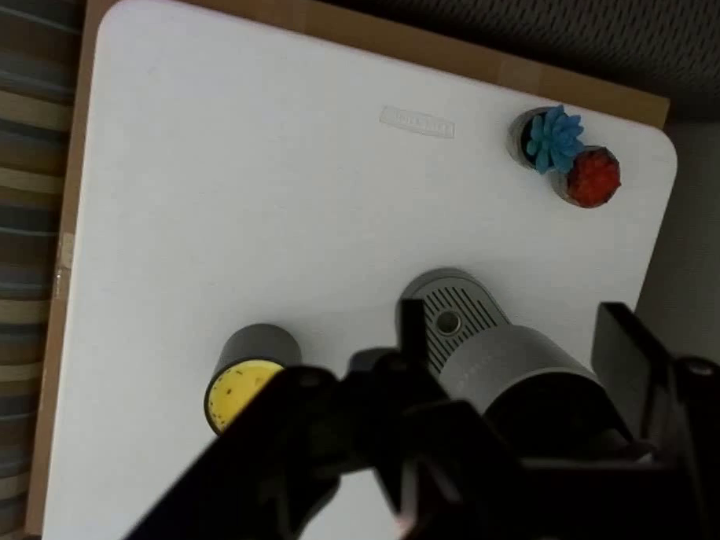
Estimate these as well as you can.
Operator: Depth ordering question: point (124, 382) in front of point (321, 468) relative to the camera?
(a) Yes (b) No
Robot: b
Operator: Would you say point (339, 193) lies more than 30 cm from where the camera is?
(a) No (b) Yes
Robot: b
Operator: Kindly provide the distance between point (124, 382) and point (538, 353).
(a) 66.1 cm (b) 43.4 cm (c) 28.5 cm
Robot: b
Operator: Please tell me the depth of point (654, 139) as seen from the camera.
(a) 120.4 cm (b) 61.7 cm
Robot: b
